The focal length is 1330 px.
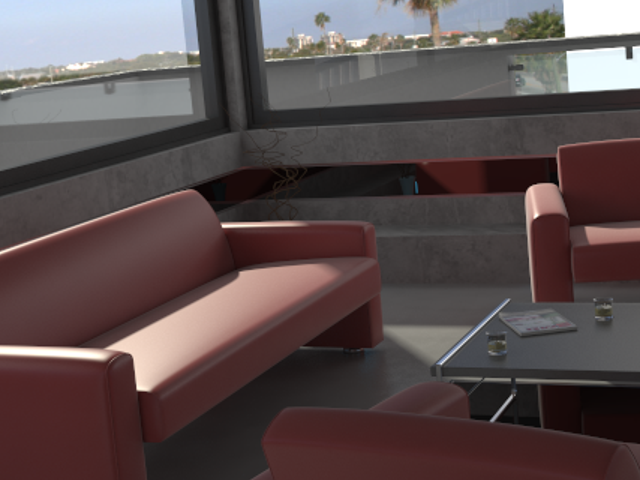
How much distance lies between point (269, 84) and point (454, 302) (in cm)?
226

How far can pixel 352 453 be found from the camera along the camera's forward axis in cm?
280

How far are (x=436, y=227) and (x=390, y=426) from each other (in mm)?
5725

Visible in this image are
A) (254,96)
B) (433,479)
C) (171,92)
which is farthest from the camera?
(254,96)

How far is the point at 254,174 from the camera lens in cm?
901

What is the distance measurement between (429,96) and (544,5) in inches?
37.5

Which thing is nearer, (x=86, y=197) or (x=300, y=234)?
(x=300, y=234)

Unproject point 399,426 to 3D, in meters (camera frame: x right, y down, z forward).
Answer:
(0.17, 0.39, 2.79)

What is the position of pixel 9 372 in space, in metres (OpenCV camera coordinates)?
(-1.06, 0.45, 4.55)

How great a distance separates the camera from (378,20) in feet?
28.4

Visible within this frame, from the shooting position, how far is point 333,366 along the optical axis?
6.58 m

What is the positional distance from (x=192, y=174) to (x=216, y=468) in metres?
3.38

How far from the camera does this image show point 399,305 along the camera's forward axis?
7750 mm

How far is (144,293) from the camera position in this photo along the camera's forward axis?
604 centimetres

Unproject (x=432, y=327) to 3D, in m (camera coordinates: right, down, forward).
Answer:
(0.60, 0.47, 7.16)

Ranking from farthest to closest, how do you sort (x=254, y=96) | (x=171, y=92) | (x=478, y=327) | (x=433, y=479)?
(x=254, y=96) → (x=171, y=92) → (x=478, y=327) → (x=433, y=479)

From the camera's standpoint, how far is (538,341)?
5.10 m

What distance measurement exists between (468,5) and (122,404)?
4720 mm

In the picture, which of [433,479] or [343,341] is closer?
[433,479]

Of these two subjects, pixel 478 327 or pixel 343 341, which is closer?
pixel 478 327

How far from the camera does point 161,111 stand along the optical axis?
829 cm

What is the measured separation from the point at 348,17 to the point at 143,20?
1424 mm

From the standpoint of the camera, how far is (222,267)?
6.75 m
